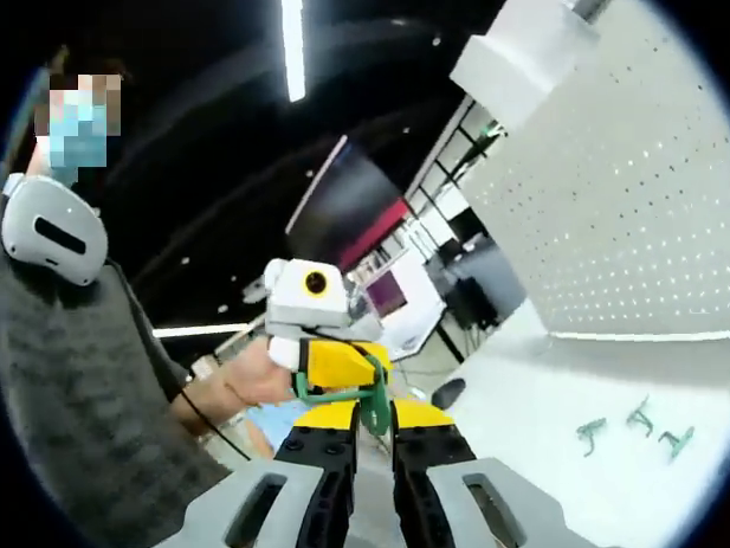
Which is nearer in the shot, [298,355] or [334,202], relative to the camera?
[298,355]

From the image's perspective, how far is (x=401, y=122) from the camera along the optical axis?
9.525 ft

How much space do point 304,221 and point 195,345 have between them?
17.939 ft

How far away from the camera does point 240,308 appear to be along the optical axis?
198.06 inches

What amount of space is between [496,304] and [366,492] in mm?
2587

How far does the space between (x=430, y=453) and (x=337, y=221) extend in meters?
0.860

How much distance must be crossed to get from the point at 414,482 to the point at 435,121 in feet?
13.322

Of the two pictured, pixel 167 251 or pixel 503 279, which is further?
pixel 167 251

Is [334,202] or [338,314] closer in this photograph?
[338,314]

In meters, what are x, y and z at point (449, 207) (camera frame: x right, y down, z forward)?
(1.723, -1.382, 4.860)

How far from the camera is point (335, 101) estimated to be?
2059 millimetres

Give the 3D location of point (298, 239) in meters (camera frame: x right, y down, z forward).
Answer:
(-0.286, -0.149, 1.054)

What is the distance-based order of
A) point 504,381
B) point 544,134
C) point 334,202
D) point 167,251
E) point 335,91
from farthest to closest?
1. point 167,251
2. point 335,91
3. point 334,202
4. point 504,381
5. point 544,134

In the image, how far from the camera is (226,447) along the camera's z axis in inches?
103.53

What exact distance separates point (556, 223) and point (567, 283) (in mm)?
113

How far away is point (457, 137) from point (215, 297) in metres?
5.108

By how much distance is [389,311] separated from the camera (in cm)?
101.5

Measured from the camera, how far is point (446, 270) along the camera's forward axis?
2.941m

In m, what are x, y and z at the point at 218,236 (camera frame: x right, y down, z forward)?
(-1.929, -0.512, 2.874)

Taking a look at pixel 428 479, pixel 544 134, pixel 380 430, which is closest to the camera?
pixel 428 479

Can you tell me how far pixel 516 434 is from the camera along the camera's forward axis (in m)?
0.271

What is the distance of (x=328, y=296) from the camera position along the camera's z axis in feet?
0.780

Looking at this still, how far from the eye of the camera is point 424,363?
2.801 meters
